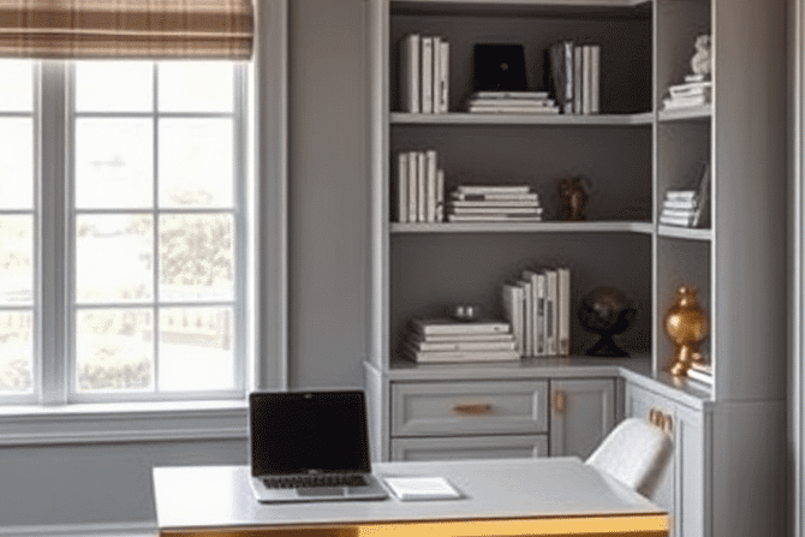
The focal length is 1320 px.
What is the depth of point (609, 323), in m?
4.82
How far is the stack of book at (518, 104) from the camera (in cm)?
469.9
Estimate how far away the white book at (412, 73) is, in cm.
465.2
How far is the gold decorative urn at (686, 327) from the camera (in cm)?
432.4
